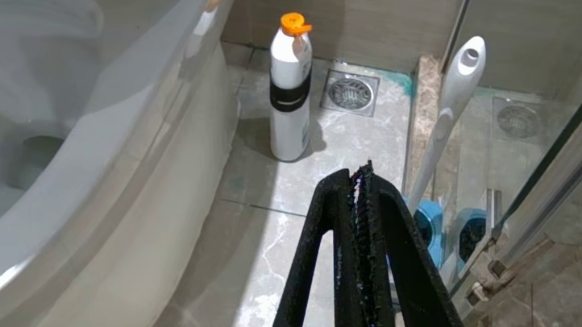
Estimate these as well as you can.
Operator: Quick check: width of the floor drain?
Robot: 3.8 inches
Operator: Of the floor drain and the orange cap, which sits deeper in the scene?
Robot: the floor drain
